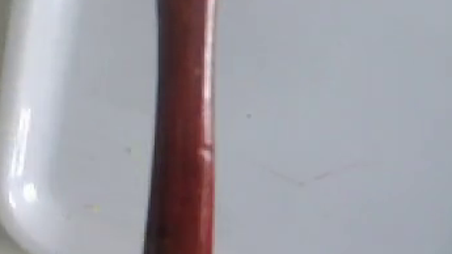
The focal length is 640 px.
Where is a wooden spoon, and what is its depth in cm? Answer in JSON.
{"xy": [181, 173], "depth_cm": 10.6}
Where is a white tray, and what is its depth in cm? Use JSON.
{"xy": [383, 108], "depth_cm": 21.2}
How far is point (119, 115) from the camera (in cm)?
21.7
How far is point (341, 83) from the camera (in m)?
0.210
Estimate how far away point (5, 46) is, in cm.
21.3
